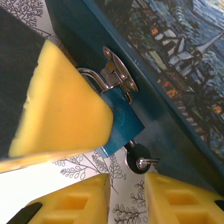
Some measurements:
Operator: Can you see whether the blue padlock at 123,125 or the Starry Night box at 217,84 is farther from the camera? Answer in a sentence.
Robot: That's the blue padlock.
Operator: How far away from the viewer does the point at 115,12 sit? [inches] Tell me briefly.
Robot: Somewhere near 2.7 in.
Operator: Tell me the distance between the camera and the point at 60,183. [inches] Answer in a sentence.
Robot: Its depth is about 4.8 in.
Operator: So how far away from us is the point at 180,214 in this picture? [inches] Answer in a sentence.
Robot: I'd estimate 2.2 in.
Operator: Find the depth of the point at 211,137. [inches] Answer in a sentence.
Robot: Its depth is about 2.3 in.
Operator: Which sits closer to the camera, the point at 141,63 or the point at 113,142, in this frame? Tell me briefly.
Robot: Going with the point at 141,63.
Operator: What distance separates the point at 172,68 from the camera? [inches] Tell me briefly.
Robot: Estimated at 2.5 in.
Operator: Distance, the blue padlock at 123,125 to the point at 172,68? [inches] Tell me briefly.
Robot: Estimated: 1.4 in.
